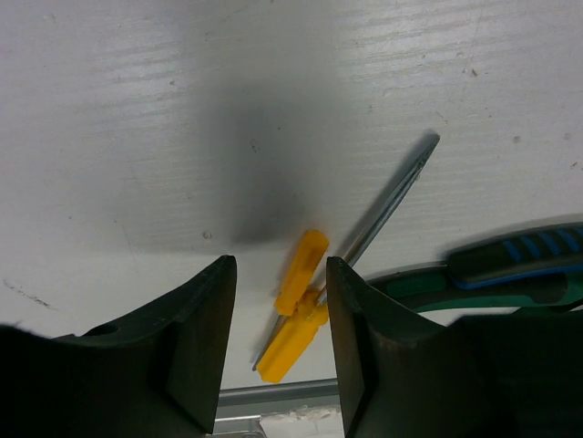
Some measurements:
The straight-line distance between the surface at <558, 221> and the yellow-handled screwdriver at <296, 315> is 4.9in.
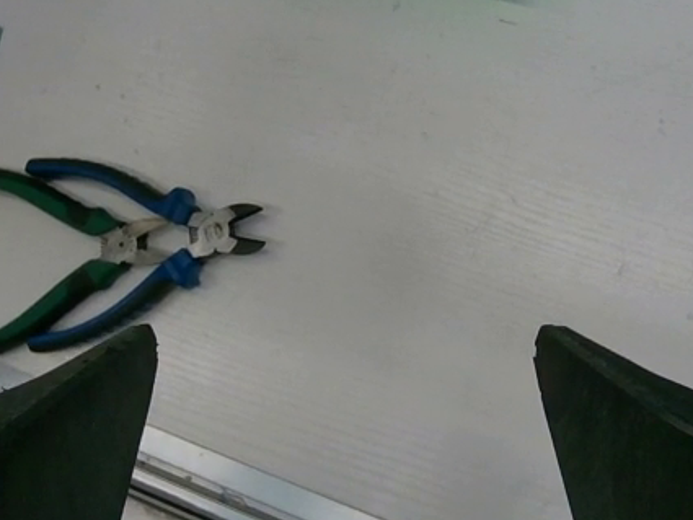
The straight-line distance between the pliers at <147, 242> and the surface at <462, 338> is 7.1in.
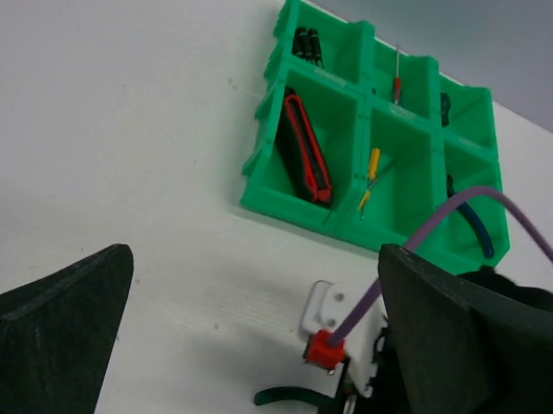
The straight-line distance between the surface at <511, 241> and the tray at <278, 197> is 17.4in.
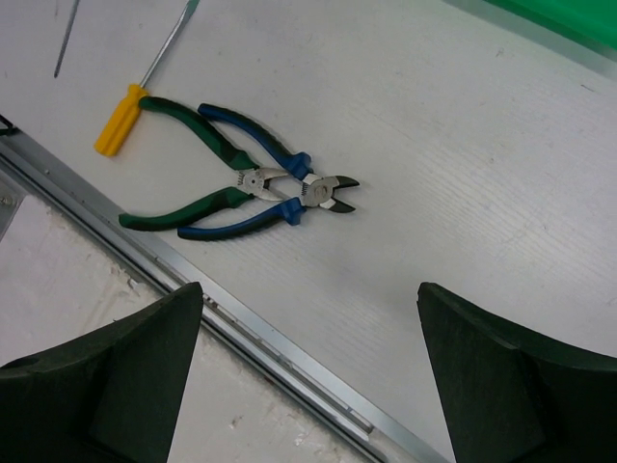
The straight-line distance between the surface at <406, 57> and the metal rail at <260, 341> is 9.8in.
